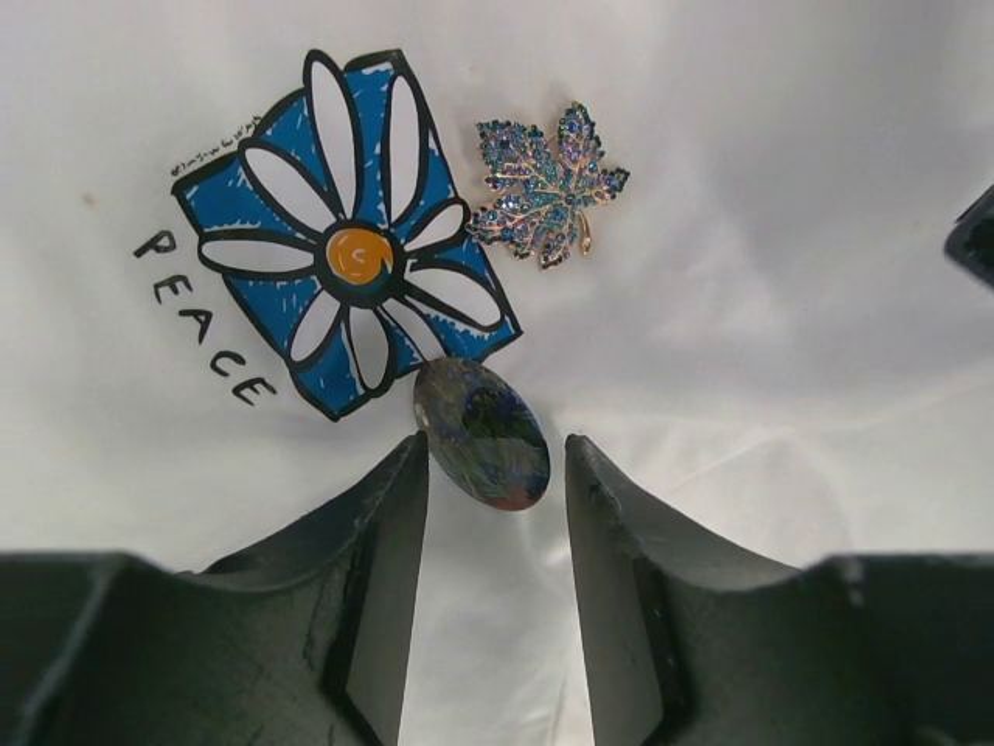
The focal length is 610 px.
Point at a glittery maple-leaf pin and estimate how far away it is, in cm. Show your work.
Location: (547, 185)
Endpoints: (487, 178), (620, 192)
Apparent span = sqrt((620 - 487)^2 + (192 - 178)^2) = 134 px
Actual span ≈ 3.4 cm
Depth = focal length * actual span / apparent span = 610 * 3.4 / 134 = 15.5 cm
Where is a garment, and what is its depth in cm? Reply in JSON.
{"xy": [768, 341], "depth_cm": 16.3}
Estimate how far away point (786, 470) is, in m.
0.173
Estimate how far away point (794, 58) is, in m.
0.150
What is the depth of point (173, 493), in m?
0.159
